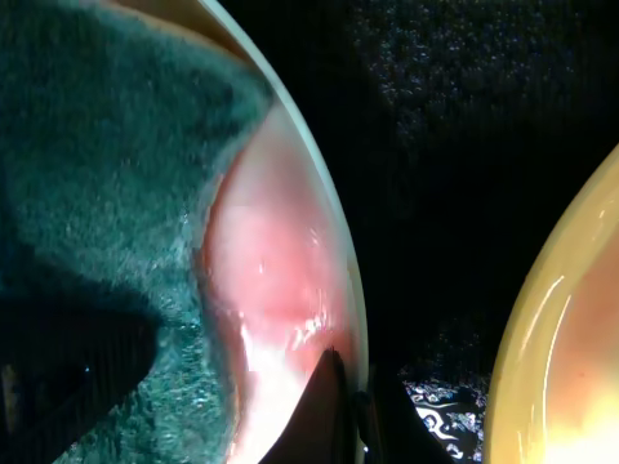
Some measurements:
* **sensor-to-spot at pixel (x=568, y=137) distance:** 77 mm.
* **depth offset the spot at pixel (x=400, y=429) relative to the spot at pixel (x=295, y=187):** -34 mm.
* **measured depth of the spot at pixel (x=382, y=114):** 87 mm.
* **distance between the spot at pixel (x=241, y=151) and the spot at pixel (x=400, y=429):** 65 mm.
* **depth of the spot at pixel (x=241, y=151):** 95 mm.
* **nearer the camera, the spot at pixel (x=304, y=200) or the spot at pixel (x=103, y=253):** The spot at pixel (x=304, y=200).
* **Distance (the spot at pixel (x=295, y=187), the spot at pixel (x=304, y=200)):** 3 mm.
